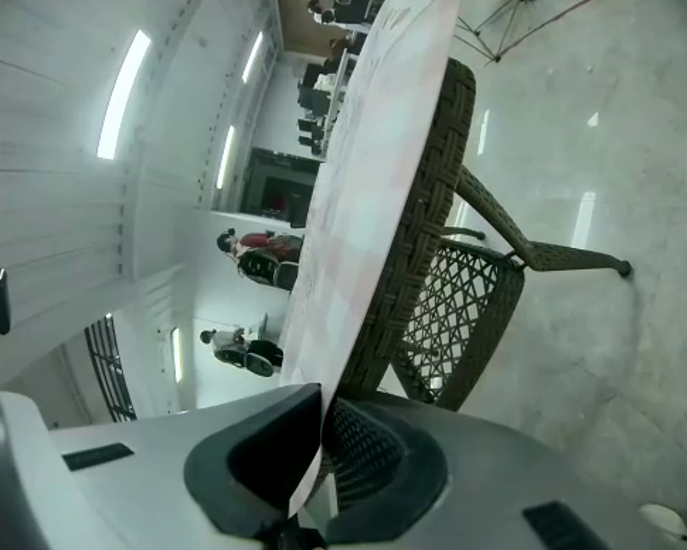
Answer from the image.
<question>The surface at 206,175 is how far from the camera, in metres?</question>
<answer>2.95</answer>
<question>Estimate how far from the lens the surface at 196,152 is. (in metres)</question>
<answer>2.50</answer>
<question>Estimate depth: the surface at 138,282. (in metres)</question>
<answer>1.82</answer>
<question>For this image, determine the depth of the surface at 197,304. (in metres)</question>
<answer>3.06</answer>
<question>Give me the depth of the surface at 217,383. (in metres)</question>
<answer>3.30</answer>
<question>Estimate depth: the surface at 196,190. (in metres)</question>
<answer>2.79</answer>
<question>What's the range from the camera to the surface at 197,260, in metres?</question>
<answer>2.93</answer>
